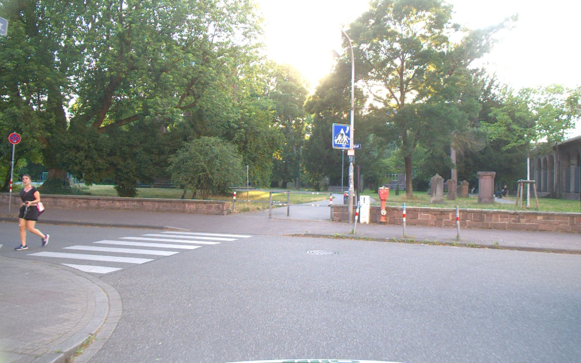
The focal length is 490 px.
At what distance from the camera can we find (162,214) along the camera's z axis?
63.0 ft

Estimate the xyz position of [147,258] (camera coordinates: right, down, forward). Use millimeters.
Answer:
(-2923, 1507, 9652)

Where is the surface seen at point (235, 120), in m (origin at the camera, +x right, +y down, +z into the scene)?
(-3.68, -3.43, 30.28)

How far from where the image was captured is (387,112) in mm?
36350

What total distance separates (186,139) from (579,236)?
56.0 feet

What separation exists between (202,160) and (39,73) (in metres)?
7.78

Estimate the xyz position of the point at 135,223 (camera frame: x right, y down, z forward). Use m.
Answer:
(-5.52, 1.48, 16.88)

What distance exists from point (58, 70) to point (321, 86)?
18633 mm

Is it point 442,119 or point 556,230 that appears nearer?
point 556,230

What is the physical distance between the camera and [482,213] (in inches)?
642

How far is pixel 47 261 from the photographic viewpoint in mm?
9426

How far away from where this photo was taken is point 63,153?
73.3 ft

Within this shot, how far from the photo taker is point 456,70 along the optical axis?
120 ft

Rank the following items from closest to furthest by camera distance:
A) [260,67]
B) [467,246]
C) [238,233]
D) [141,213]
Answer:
1. [467,246]
2. [238,233]
3. [141,213]
4. [260,67]

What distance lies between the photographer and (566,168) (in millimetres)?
52647

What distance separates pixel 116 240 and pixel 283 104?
67403mm

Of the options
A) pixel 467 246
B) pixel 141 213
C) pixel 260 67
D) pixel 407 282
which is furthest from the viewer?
pixel 260 67

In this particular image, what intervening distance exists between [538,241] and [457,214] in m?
3.70

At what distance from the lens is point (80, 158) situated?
2190 cm

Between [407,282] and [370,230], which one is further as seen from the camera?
[370,230]

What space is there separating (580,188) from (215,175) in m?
40.6

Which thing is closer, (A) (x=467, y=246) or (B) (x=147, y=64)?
(A) (x=467, y=246)

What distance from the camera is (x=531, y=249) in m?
11.9
